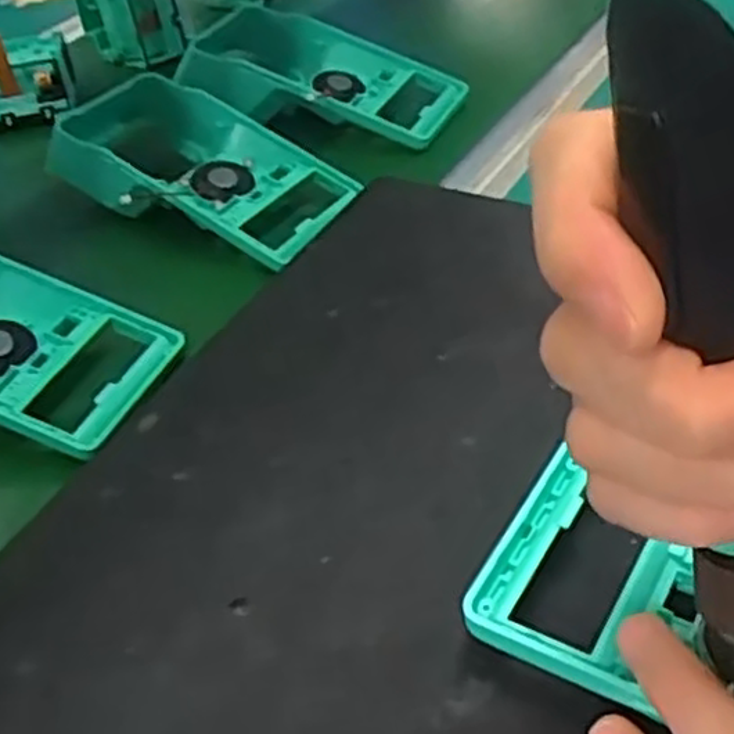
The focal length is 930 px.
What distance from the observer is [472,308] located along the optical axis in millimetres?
397

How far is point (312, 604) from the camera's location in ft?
0.97

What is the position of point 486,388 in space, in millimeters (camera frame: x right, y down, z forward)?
(47, 8, 359)

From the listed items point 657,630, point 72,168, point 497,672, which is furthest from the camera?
point 72,168

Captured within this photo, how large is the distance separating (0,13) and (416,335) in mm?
664

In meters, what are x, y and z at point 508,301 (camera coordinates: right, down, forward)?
(0.062, -0.028, 0.397)

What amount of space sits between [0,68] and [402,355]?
16.70 inches

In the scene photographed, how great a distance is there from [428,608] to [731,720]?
102 mm

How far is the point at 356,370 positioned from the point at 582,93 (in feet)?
1.07

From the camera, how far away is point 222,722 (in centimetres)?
26.9

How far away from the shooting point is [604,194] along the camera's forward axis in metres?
0.16

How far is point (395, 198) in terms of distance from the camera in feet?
1.54

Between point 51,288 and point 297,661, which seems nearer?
point 297,661

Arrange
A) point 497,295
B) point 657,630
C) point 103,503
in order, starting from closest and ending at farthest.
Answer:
point 657,630 < point 103,503 < point 497,295

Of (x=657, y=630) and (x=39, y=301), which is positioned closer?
(x=657, y=630)

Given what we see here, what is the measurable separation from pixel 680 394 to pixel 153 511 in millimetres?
220

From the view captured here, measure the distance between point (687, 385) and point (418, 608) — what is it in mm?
150

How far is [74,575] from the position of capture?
31.5 centimetres

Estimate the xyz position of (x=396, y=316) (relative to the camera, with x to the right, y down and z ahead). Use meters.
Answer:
(0.014, -0.022, 0.402)

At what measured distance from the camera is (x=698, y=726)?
0.21m

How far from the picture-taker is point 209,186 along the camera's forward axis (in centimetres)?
52.8

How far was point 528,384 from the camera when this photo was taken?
1.168ft
